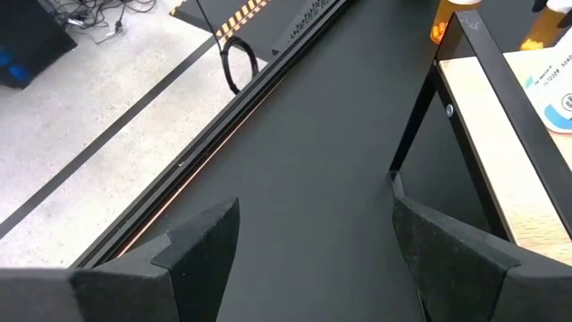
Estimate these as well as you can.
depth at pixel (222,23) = 173.5 centimetres
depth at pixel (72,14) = 185.5 centimetres
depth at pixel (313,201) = 29.8 centimetres
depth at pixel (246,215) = 29.9 centimetres
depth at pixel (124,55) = 171.5 centimetres
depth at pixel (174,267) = 6.1 centimetres
